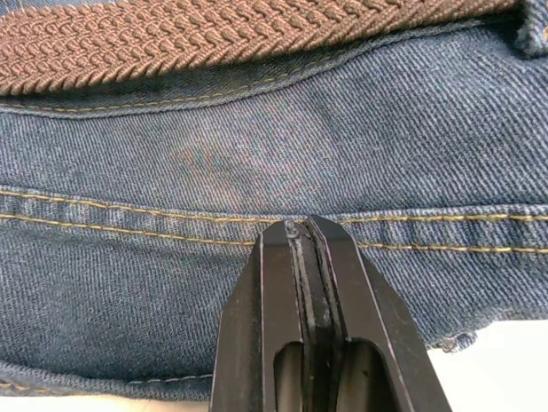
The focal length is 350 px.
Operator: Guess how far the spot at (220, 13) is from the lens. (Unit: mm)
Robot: 104 mm or so.
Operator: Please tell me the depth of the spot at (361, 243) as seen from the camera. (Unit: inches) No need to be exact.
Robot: Close to 4 in.
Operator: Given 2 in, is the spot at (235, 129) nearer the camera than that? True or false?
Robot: false
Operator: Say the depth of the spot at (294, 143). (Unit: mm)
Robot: Maybe 104 mm.
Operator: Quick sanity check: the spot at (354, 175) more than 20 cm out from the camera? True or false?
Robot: false
